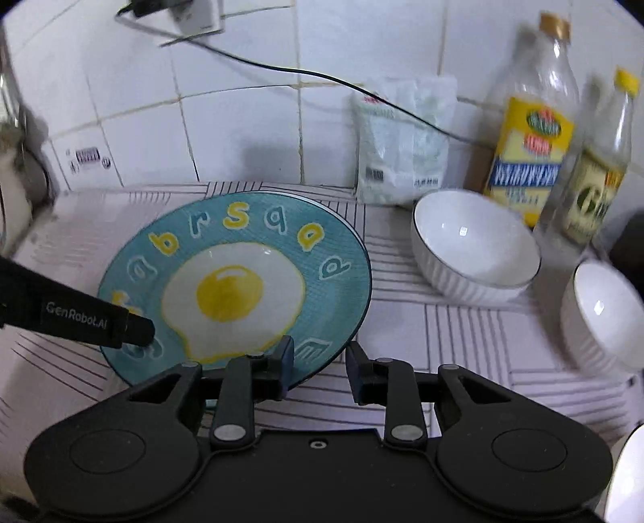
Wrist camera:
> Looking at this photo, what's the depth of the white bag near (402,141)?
Approximately 26.6 centimetres
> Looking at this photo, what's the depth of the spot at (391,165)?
Approximately 28.1 centimetres
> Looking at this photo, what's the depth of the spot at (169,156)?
Approximately 36.1 centimetres
